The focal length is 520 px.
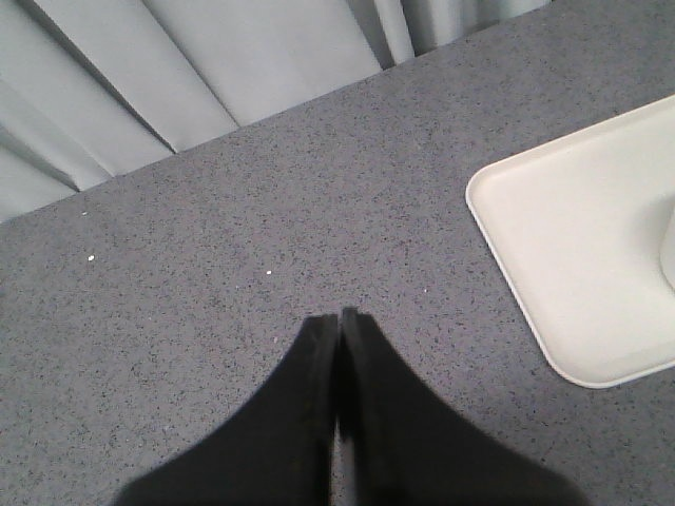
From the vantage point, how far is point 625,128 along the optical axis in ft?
1.562

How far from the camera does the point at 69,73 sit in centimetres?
53.6

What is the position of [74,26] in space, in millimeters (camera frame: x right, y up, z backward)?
(-249, 191, -492)

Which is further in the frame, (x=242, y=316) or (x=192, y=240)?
(x=192, y=240)

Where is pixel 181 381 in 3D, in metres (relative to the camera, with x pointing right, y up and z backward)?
(-0.143, -0.139, -0.476)

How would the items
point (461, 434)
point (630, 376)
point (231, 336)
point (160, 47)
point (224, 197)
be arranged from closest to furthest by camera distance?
1. point (461, 434)
2. point (630, 376)
3. point (231, 336)
4. point (160, 47)
5. point (224, 197)

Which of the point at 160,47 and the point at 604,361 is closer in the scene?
the point at 604,361

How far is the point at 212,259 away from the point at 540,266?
32.2cm

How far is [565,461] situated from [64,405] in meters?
0.443

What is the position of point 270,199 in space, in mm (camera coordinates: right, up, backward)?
(-75, 33, -568)

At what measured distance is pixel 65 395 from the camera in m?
0.508

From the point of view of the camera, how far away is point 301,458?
0.210 ft

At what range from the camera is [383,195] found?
525mm

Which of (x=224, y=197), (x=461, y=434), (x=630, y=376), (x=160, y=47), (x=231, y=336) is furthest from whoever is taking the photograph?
(x=224, y=197)

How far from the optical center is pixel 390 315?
449 millimetres

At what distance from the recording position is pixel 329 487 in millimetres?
86

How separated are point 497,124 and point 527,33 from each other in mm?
139

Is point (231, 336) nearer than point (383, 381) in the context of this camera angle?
No

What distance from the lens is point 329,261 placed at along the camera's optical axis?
500 millimetres

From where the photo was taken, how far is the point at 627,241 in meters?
0.421

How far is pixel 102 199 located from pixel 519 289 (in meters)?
0.505

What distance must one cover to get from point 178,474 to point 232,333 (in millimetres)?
441

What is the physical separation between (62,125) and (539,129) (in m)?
0.509
